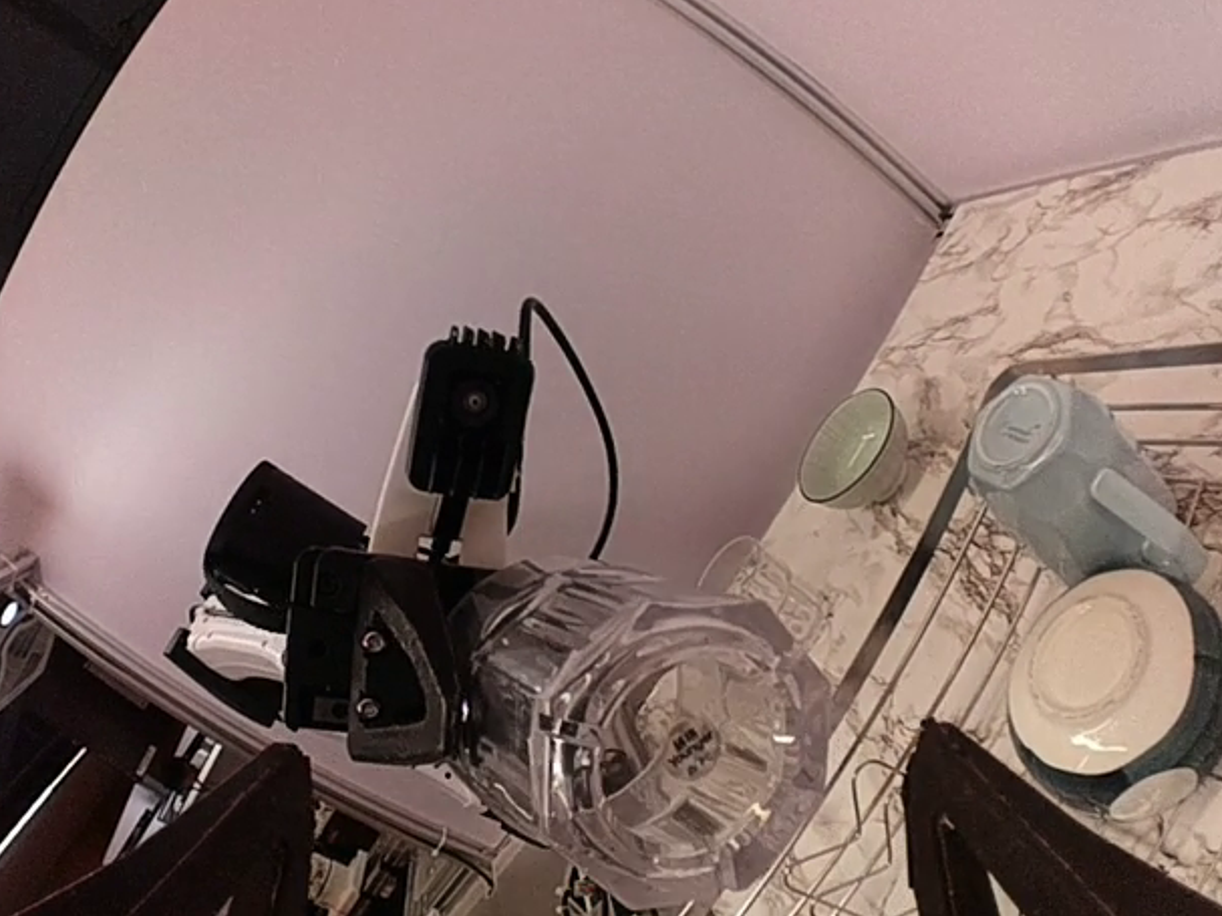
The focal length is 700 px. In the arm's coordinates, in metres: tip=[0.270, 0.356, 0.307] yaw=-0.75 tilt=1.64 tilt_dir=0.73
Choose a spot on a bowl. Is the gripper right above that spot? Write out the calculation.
Bowl: at (1126, 673)
Where the gripper would land: below the image
Gap right in the image ≈ 0.059 m
Gap up in the image ≈ 0.089 m
Image right, in the arm's axes = (cos(yaw), sin(yaw)) = (cos(-0.75), sin(-0.75)) = (0.732, -0.682)
Image up, in the arm's axes = (-sin(yaw), cos(yaw)) = (0.682, 0.732)
Move = gap right × image right + gap up × image up = 0.059 × (0.732, -0.682) + 0.089 × (0.682, 0.732) = (0.104, 0.025) m
Target = tip + move = (0.270, 0.356) + (0.104, 0.025) = (0.374, 0.381) m
Distance to move = √(0.104² + 0.025²) = 0.107 m
Lined up (within 0.02 m)? 0.107 ≥ 0.02, so no
